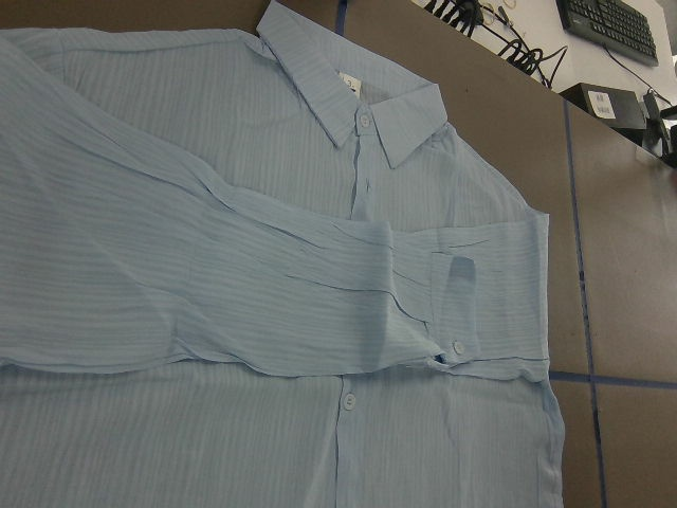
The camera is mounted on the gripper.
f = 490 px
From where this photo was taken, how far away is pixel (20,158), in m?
~0.295 metres
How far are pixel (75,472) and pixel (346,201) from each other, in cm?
~28.2 centimetres
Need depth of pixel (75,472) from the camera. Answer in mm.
~276 millimetres
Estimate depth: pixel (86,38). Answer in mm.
~333 millimetres
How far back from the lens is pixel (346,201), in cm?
~43.8 centimetres
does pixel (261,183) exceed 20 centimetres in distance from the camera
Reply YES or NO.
YES
